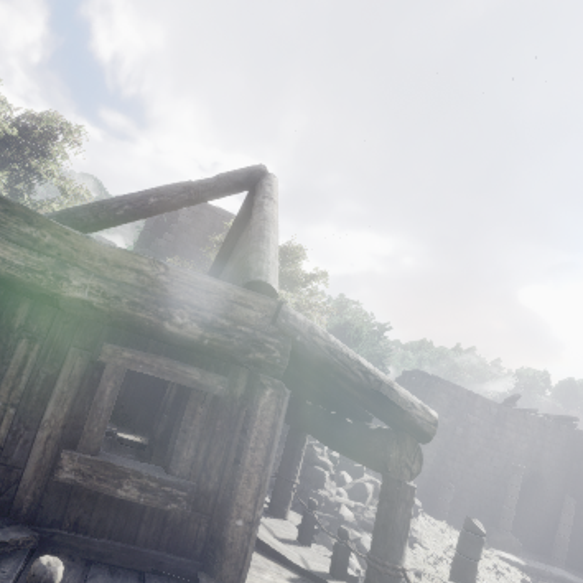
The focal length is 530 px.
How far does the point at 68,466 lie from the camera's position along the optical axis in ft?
16.8

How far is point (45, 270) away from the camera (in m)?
5.35

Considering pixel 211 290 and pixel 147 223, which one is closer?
pixel 211 290

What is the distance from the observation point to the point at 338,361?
20.3 feet

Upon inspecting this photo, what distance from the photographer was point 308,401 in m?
10.5

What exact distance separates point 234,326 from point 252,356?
1.26 feet

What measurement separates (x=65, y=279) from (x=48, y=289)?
18 centimetres

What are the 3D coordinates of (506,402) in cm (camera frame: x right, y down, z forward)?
(1173, 612, 2872)

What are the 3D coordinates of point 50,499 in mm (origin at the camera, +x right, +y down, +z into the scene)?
(-2352, 2038, 5129)

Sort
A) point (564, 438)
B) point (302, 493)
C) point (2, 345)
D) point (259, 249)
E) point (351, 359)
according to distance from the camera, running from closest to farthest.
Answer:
point (2, 345) < point (351, 359) < point (259, 249) < point (302, 493) < point (564, 438)

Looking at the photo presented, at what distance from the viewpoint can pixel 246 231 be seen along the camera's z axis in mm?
10618

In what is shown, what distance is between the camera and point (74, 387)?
5368 mm

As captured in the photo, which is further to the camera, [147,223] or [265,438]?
[147,223]

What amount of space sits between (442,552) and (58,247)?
15500mm

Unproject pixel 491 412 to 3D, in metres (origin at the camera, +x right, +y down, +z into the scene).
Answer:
(10.55, 6.44, 27.77)

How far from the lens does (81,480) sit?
16.9 ft

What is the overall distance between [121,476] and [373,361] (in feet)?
126

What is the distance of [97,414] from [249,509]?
1.86 meters

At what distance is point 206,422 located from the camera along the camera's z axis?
568 centimetres

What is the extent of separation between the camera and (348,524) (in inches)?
512

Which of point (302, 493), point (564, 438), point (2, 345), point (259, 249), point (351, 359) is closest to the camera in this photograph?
point (2, 345)

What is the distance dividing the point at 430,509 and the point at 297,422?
760 inches
